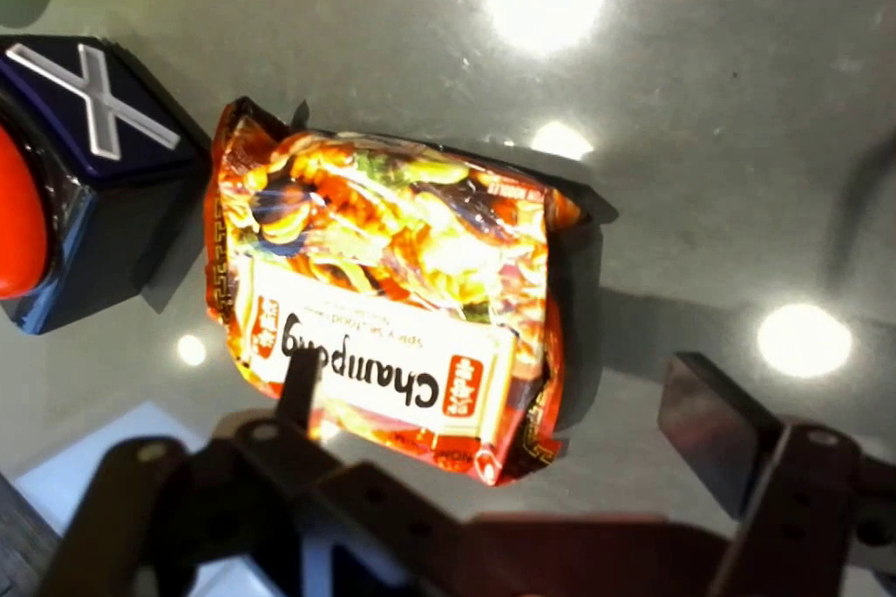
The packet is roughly 15.7 centimeters across.
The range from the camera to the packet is 24.2 centimeters.
